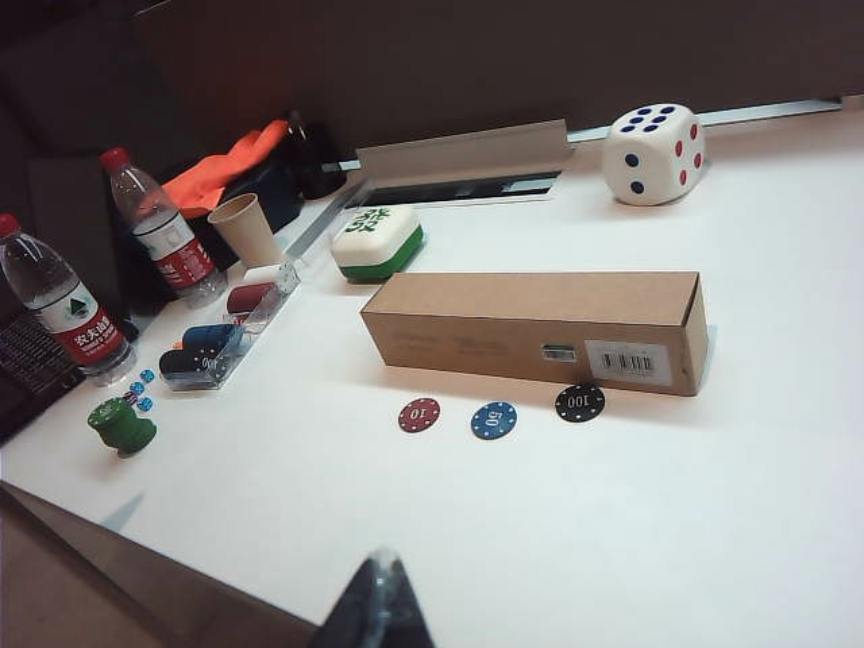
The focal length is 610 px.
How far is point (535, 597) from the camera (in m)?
0.37
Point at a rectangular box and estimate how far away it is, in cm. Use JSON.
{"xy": [540, 328], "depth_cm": 48.0}
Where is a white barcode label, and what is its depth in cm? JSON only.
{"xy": [624, 362], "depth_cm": 46.0}
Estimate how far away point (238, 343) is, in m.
0.72
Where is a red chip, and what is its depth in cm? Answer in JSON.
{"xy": [420, 415], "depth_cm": 53.6}
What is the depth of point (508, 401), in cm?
51.3
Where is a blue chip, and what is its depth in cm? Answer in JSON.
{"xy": [496, 420], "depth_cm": 49.7}
